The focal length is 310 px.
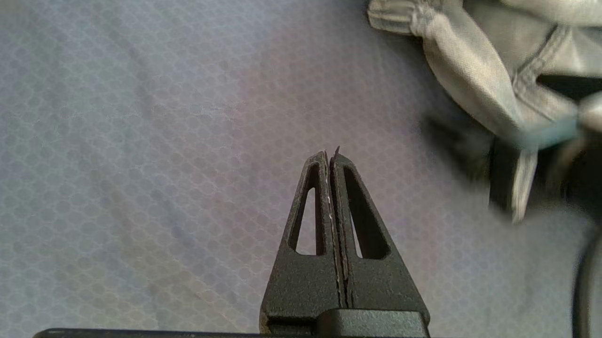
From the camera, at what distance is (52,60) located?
6.83 inches

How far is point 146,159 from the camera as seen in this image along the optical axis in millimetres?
172

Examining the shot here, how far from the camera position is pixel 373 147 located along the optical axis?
21.3cm

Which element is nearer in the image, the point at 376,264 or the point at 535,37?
the point at 376,264

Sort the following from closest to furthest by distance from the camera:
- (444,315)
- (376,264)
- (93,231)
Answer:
(376,264) → (93,231) → (444,315)

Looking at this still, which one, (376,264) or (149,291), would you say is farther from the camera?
(149,291)

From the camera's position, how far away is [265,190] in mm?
188

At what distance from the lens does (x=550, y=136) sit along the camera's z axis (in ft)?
0.637

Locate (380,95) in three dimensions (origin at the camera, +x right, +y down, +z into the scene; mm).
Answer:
(57, -57, 223)

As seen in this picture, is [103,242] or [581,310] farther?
[581,310]

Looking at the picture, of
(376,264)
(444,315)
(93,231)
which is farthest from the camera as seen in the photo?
(444,315)

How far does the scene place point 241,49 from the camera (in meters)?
0.202

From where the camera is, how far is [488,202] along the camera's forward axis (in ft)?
0.756

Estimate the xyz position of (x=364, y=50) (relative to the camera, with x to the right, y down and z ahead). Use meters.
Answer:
(0.047, -0.091, 0.227)

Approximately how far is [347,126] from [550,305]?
20.8 cm

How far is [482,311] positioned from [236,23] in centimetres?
26.3

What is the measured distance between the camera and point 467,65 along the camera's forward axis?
0.691 feet

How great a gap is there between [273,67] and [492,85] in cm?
15.2

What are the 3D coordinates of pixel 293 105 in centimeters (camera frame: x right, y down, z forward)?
(-0.5, -4.5, 20.4)

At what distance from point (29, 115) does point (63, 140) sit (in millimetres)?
24

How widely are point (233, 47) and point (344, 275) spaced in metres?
0.173

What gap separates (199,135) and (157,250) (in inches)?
2.72

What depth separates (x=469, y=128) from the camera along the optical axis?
237 mm
